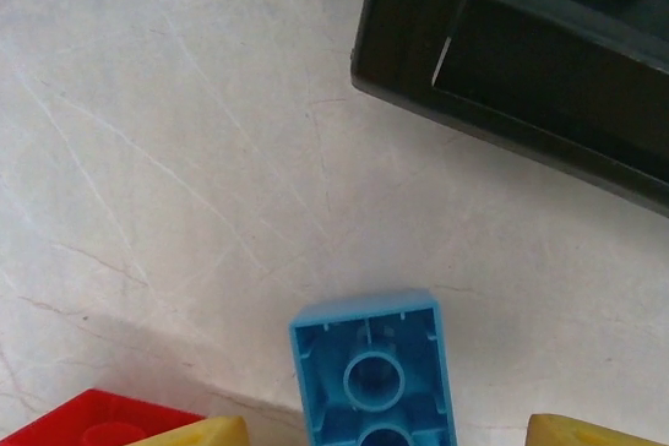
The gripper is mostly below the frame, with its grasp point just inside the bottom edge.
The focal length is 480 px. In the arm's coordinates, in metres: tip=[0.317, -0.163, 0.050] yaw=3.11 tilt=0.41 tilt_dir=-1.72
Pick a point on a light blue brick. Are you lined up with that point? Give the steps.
Light blue brick: at (381, 436)
Going straight down, the gripper lands at: (383, 422)
Offset right in the image ≈ 0.000 m
Offset up in the image ≈ -0.005 m
Image right, in the arm's axes = (cos(yaw), sin(yaw)) = (cos(3.11), sin(3.11)) = (-1.000, 0.032)
Image up, in the arm's axes = (-sin(yaw), cos(yaw)) = (-0.032, -1.000)
Move = offset right · image right + offset up · image up = 0.000 · (-1.000, 0.032) + (-0.005) · (-0.032, -1.000) = (0.000, 0.005) m
Goal = tip + move = (0.317, -0.163) + (0.000, 0.005) = (0.317, -0.158) m
Distance to move = √(0.000² + 0.005²) = 0.005 m
Lined up (within 0.02 m)? 0.005 < 0.02, so yes
